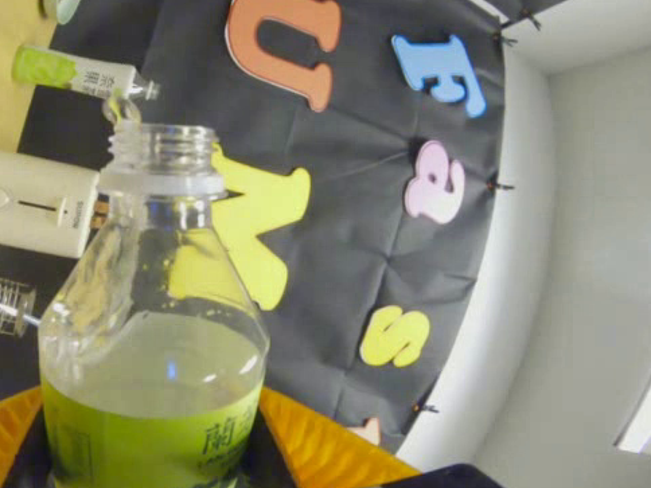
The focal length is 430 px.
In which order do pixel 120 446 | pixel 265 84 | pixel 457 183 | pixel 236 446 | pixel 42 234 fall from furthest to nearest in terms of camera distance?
pixel 457 183 → pixel 265 84 → pixel 42 234 → pixel 236 446 → pixel 120 446

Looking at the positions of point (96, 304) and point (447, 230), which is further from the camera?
point (447, 230)

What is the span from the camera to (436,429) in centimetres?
152.8

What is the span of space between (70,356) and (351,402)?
1.233 metres

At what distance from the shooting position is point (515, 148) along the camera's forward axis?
1.442 metres

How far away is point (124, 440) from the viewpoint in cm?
8.4

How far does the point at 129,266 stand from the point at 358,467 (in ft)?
0.274

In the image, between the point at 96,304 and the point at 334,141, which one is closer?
the point at 96,304

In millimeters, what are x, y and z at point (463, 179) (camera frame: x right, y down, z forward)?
(435, -206, 1262)

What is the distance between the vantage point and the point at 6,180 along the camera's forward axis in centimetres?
39.9

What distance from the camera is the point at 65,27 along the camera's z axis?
2.001 feet

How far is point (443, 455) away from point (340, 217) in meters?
1.382

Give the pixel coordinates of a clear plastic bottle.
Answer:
(152, 355)

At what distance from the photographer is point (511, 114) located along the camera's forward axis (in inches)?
55.24

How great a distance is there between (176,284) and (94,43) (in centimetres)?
80.8

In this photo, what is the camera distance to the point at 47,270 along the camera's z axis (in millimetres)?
686

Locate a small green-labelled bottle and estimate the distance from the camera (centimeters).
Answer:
[78,73], 45.7 centimeters

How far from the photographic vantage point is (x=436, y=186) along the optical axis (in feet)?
3.939

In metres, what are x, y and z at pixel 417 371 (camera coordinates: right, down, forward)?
(0.328, 0.457, 1.327)
